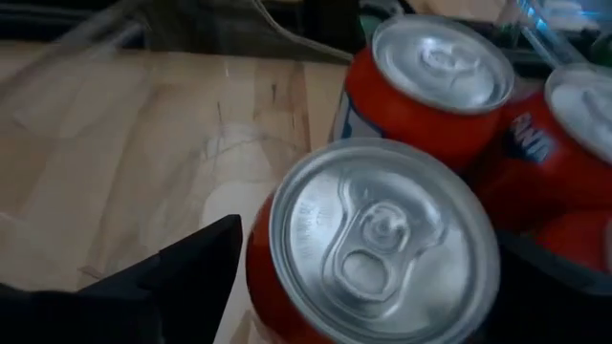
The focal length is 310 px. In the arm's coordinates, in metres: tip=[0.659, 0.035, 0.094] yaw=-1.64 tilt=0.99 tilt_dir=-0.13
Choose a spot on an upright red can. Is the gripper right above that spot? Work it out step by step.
Upright red can: pixel (377, 238)
Going straight down, the gripper lands at: (339, 227)
Offset right in the picture ~ 0.002 m
Offset up in the picture ~ -0.019 m
Picture right, in the arm's axes = (cos(yaw), sin(yaw)) = (cos(-1.64), sin(-1.64)) = (-0.069, -0.998)
Picture up, in the arm's axes = (-sin(yaw), cos(yaw)) = (0.998, -0.069)
Move = offset right * picture right + offset up * picture up = 0.002 * (-0.069, -0.998) + (-0.019) * (0.998, -0.069) = (-0.019, -0.001) m
Goal = tip + move = (0.659, 0.035) + (-0.019, -0.001) = (0.640, 0.034) m
Length of the move = sqrt((-0.019)**2 + (-0.001)**2) = 0.019 m
Lined up (within 0.02 m)? 0.019 < 0.02, so yes
